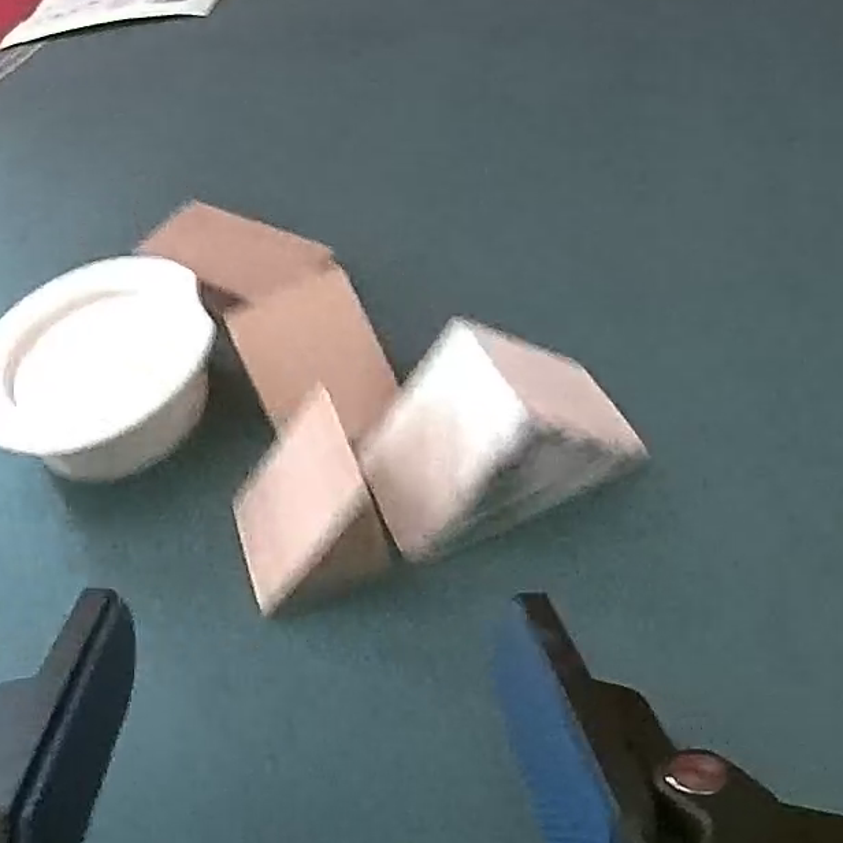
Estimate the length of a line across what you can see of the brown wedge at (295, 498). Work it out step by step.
Actual size ≈ 3.3 cm
Opposite edges: (273, 440), (330, 591)
Size in the image = sqrt((330 - 273)^2 + (591 - 440)^2) = 161 px
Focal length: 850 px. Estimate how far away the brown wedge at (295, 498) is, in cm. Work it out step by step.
Depth = focal length * actual size / size in the image = 850 * 3.3 / 161 = 17.4 cm
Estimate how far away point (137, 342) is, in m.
0.20
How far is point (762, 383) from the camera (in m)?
0.18
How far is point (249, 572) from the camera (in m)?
0.18
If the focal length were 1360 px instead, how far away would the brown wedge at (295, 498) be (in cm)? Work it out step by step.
Depth = focal length * actual size / size in the image = 1360 * 3.3 / 161 = 27.9 cm
